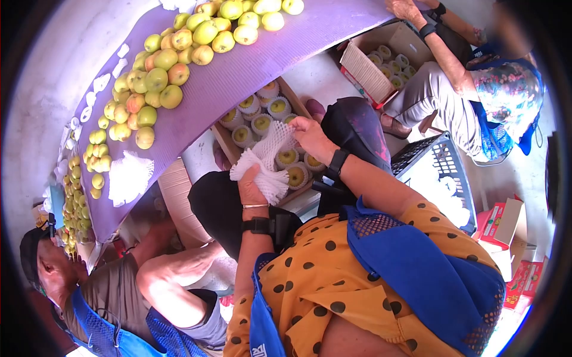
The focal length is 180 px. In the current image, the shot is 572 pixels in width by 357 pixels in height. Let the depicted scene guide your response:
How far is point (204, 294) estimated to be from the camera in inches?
19.74

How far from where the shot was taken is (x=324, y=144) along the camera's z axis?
13.97 inches

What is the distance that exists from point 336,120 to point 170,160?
1.389ft

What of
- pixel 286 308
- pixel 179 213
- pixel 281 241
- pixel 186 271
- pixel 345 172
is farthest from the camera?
pixel 179 213

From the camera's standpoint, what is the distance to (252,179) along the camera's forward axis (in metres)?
0.39

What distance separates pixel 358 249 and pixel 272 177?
0.25 m

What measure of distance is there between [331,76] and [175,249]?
1.18m

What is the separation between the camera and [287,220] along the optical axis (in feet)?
1.32

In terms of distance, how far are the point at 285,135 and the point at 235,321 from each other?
38.8cm

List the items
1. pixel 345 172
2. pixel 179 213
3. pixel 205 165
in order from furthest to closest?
pixel 205 165
pixel 179 213
pixel 345 172

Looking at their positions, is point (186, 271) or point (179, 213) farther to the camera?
point (179, 213)

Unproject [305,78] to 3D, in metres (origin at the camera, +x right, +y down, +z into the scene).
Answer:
(0.119, -0.476, 0.787)

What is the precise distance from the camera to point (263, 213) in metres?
0.39

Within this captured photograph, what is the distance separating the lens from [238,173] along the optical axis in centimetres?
39.9

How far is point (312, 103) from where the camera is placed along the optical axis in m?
0.78

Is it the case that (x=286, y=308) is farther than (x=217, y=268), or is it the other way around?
(x=217, y=268)

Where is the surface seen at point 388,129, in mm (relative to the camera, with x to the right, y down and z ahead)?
(498, -218, 715)

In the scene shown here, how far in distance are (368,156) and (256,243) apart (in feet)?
0.96

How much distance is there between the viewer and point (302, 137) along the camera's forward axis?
0.37m

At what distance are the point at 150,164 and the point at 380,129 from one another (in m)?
0.58

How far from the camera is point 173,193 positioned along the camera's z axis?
63.1 centimetres

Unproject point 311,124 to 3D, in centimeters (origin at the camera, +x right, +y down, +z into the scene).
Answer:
(6.5, -11.1, 37.4)

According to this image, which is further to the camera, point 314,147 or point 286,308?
point 314,147
